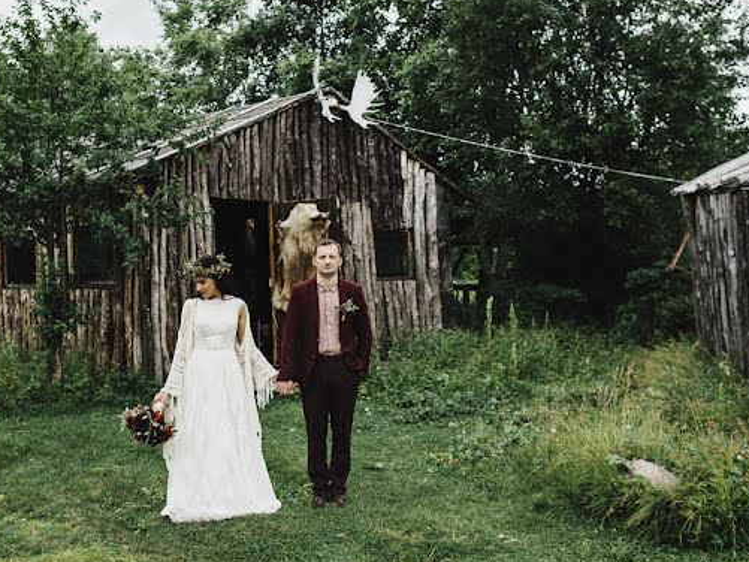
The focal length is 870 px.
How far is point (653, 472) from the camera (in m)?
5.910
